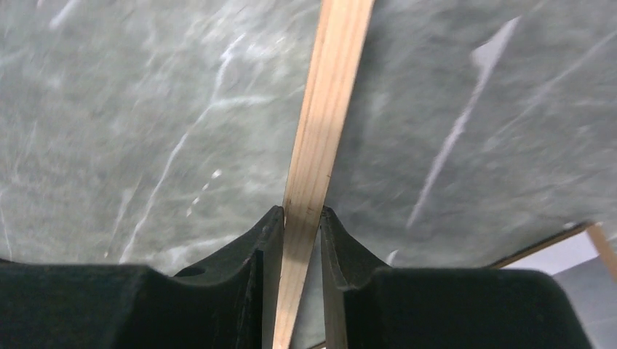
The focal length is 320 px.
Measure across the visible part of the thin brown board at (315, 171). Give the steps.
Real span ~ 1.9 cm
Endpoints: (290, 166), (330, 175)
Span in the image = sqrt((330 - 290)**2 + (175 - 166)**2) = 41 px
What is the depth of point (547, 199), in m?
0.145
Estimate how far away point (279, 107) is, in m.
0.147
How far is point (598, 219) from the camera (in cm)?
14.5
